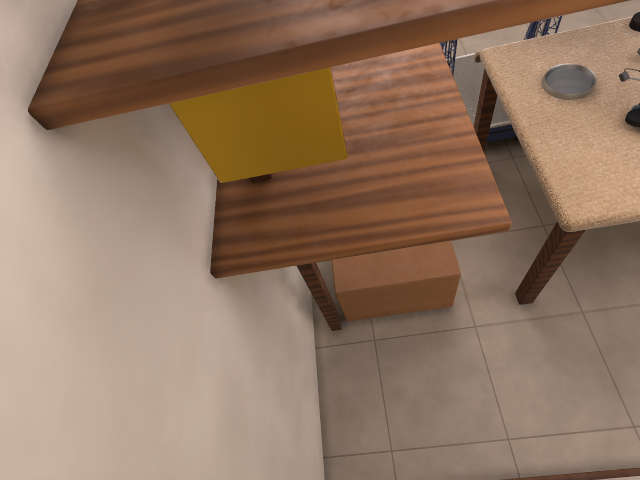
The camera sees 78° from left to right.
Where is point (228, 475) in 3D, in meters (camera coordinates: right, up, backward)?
(-0.172, -0.442, -0.738)

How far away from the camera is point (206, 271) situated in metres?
0.792

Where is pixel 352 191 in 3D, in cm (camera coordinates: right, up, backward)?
(7.0, 10.4, -84.3)

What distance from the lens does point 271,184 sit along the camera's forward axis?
898 millimetres

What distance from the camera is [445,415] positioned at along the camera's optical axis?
62.89 inches

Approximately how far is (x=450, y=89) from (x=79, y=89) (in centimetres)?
79.8

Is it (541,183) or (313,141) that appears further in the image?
(541,183)

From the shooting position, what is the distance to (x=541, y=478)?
1388 millimetres

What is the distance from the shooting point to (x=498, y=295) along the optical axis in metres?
1.801

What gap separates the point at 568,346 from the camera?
1639 millimetres

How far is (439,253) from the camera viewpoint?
5.186 feet

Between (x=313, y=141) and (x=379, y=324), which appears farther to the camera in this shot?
(x=379, y=324)

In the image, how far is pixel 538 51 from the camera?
61.21 inches

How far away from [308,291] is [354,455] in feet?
2.391

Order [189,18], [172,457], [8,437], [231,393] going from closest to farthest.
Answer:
[8,437], [189,18], [172,457], [231,393]

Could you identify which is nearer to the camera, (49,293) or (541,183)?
(49,293)

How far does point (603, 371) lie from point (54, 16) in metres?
1.986

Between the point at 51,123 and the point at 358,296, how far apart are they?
132.4 cm

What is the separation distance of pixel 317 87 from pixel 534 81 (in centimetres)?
131.8

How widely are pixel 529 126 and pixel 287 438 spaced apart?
1.304m

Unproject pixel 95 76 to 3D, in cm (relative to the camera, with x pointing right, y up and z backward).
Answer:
(-24.2, 17.6, -42.3)

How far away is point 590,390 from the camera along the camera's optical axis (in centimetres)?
154.5

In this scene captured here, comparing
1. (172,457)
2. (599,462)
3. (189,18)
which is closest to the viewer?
(189,18)
